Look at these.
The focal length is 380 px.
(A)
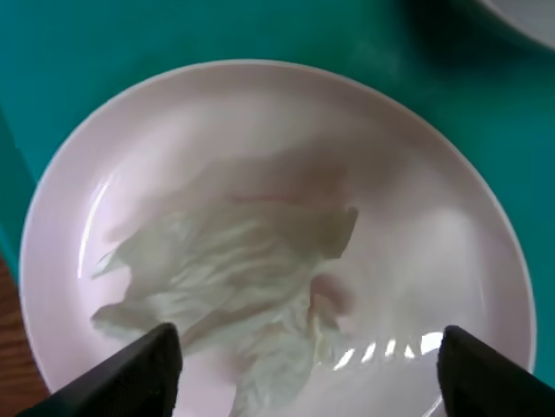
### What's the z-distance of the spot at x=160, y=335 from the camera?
~8.7 centimeters.

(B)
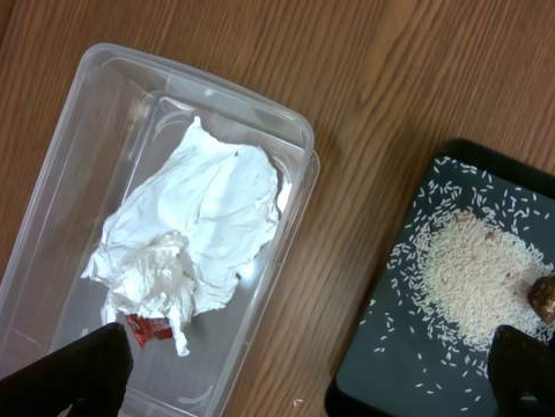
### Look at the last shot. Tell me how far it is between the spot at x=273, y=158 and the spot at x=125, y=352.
~28.1 centimeters.

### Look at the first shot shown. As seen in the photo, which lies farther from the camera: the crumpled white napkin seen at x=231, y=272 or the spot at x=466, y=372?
The crumpled white napkin seen at x=231, y=272.

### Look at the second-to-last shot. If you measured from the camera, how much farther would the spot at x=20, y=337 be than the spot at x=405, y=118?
~7.7 centimeters.

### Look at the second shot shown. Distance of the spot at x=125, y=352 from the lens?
~9.8 centimeters.

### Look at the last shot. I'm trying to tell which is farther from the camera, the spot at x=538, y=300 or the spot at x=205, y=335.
The spot at x=205, y=335.

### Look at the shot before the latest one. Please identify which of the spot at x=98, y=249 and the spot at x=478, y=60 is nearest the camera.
The spot at x=478, y=60.

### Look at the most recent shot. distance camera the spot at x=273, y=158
~36.3 centimeters.

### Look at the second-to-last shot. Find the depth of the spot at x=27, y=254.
~15.4 centimeters.

